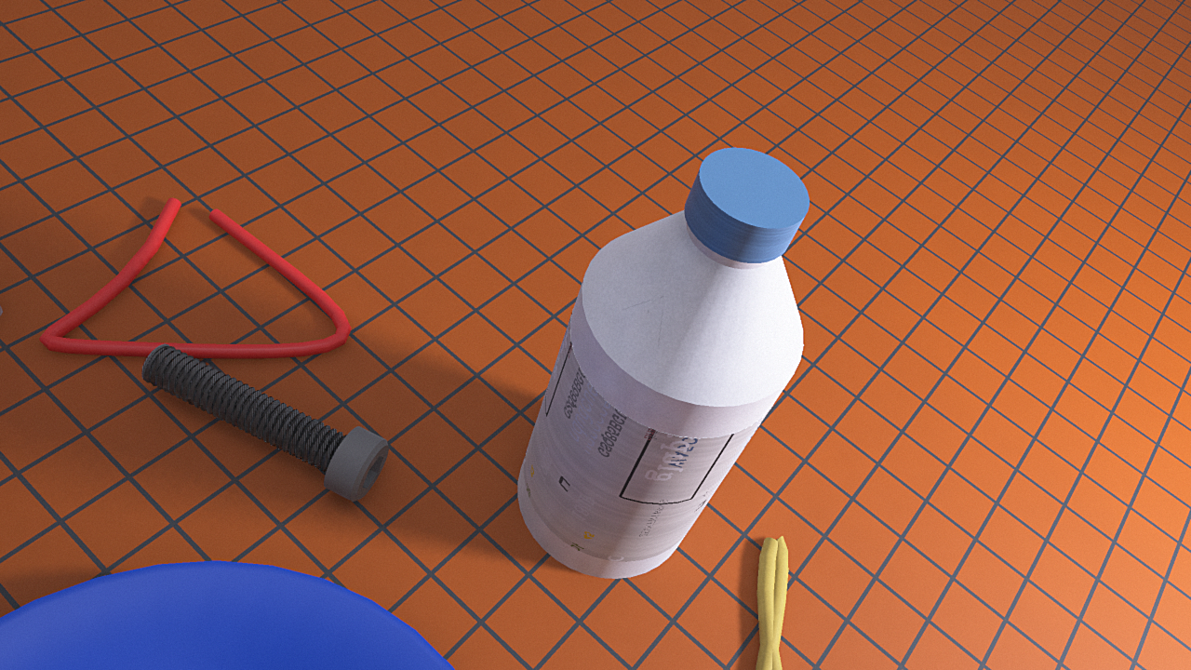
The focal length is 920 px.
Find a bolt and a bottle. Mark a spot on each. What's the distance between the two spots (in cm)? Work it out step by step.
Bolt: at (272, 421), depth ≈ 33.2 cm
Bottle: at (666, 370), depth ≈ 25.3 cm
Offset across the image ≈ 13.7 cm
Depth offset = 33.2 - 25.3 = 7.9 cm
Total distance = √(offset across the image² + depth offset²) = √(13.7² + 7.9²) = 15.8 cm
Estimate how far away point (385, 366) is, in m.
0.379
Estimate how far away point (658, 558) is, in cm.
34.2
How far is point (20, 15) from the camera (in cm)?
45.8
